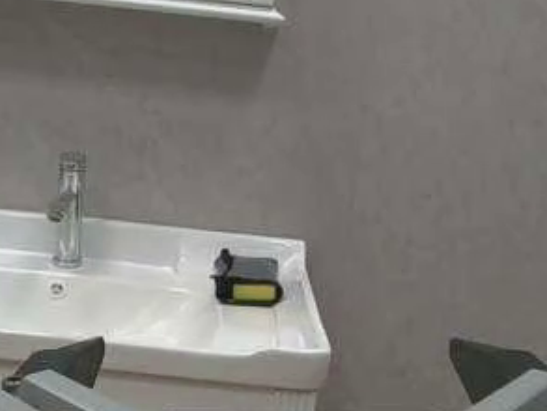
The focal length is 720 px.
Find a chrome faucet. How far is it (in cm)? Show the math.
Pixel: (68, 208)
Edge pixels: (62, 268), (68, 152)
Size in pixels = √((68 − 62)² + (268 − 152)²) = 116 px
Physical size ≈ 19.8 cm
Depth = focal length × physical size / size in pixels = 720 × 19.8 / 116 = 122.9 cm
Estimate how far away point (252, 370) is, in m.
0.83
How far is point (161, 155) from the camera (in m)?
1.26
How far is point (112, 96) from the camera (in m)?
1.24
